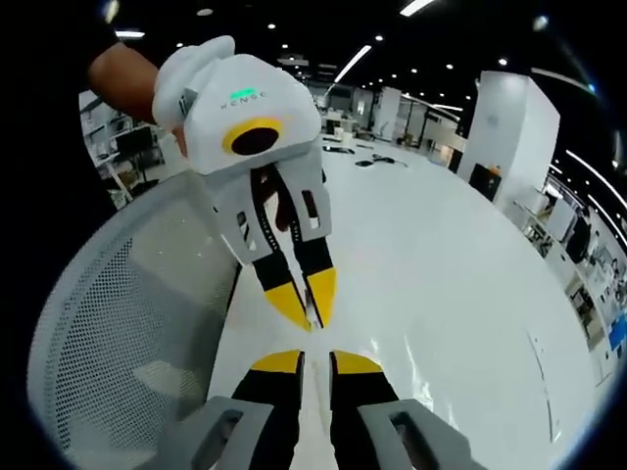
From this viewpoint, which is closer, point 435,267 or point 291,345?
point 291,345

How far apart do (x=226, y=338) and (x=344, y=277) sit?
0.190 metres

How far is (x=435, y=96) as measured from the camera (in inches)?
149.45

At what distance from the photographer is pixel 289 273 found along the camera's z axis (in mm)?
146

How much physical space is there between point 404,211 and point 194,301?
53.1 cm

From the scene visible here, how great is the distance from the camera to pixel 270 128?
0.077m

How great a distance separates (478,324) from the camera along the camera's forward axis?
0.260 metres

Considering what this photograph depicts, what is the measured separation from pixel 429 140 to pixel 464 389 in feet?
21.294

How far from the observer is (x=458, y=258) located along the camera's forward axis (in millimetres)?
398

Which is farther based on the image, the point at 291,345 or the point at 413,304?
the point at 413,304

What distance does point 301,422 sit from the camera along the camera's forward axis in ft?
0.501

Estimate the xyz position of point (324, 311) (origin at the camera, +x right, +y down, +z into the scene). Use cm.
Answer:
(0.8, 4.6, 15.3)

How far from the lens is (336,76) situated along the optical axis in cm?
430.8

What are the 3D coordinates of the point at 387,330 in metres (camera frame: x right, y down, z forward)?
(0.097, 0.104, 0.249)

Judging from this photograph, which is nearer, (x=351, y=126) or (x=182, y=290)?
(x=182, y=290)

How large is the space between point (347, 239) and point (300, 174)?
270 mm

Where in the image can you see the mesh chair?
(108,333)

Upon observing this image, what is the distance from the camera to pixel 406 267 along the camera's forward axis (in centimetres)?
34.8
